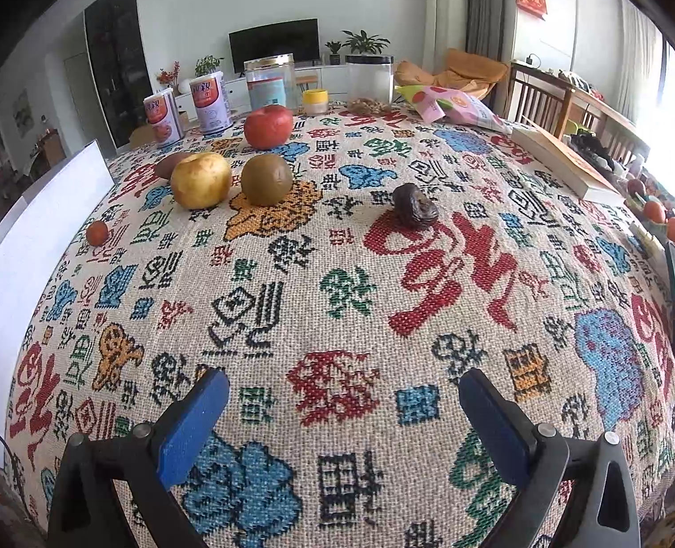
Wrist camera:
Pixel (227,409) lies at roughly 12.3 centimeters from the camera.
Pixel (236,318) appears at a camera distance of 16.1 centimeters.
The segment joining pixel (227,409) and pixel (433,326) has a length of 12.4 centimeters.
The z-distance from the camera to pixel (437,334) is 14.8 centimeters.
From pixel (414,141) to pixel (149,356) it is 38.0 centimeters.
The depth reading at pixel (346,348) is 14.6 centimeters.
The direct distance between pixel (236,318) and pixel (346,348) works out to 7.1 centimeters.
